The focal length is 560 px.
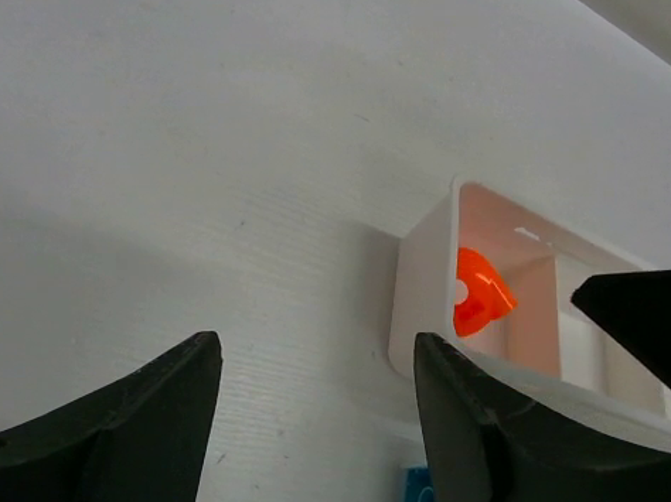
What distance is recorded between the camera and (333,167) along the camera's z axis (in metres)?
0.315

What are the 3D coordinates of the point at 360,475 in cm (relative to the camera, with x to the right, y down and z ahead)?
(1.1, 10.4, 25.0)

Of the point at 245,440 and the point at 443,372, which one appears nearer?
the point at 443,372

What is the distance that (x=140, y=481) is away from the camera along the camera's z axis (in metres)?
0.088

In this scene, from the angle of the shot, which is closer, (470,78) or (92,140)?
(92,140)

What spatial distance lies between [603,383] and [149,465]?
1.086 feet

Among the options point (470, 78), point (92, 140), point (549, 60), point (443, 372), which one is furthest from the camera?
point (549, 60)

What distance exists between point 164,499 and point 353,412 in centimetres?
16.9

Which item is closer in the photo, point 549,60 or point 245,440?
point 245,440

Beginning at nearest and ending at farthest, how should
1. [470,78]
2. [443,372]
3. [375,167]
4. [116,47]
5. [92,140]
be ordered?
[443,372], [92,140], [116,47], [375,167], [470,78]

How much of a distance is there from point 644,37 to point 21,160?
24.04 inches

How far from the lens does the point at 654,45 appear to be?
1.957 feet

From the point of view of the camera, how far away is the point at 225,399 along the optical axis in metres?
0.235

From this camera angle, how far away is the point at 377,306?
292mm

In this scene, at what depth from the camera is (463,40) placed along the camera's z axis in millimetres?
425

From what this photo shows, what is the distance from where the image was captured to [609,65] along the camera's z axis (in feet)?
1.737

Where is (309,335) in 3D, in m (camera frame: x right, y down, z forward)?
(-0.013, 0.041, 0.266)

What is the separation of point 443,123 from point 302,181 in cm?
12.8

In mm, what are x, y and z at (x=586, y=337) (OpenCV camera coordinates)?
(166, 57, 357)

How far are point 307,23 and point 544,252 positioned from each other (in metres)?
0.200

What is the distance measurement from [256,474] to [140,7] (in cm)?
24.0

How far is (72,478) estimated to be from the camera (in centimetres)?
6.6

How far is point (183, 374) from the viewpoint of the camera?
112 mm
